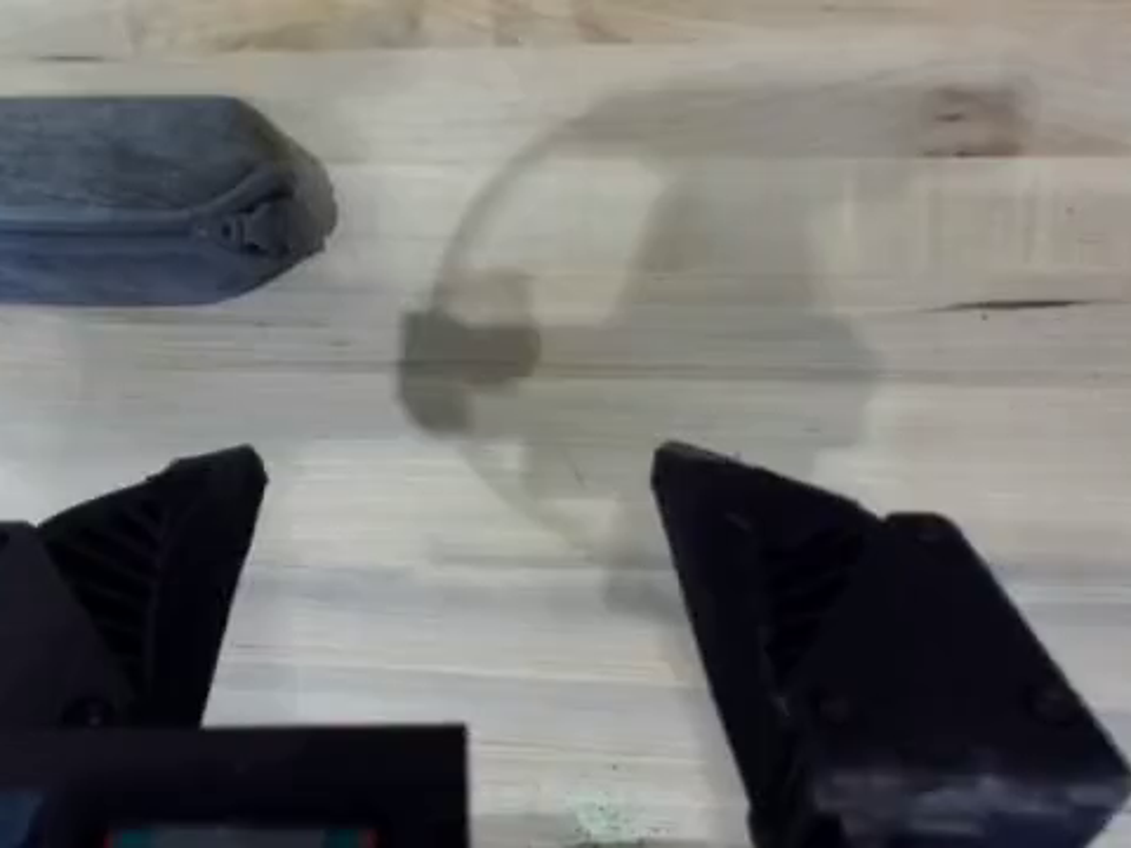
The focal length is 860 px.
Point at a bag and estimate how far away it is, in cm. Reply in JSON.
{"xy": [20, 170], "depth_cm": 29.7}
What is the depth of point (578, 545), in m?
0.39
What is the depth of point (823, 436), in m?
0.37
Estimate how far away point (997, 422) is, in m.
0.36
